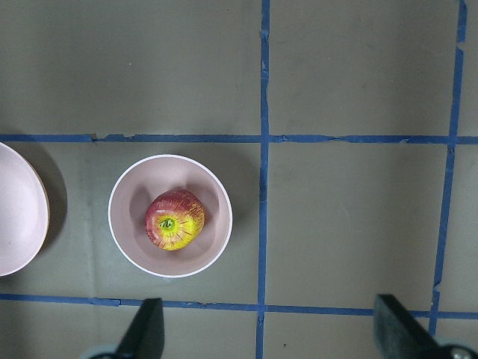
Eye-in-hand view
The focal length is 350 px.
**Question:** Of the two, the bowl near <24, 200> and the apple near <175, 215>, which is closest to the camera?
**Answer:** the apple

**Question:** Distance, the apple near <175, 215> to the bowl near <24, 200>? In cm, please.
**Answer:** 24.6 centimeters

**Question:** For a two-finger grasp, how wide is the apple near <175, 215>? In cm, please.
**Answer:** 7.4 centimeters

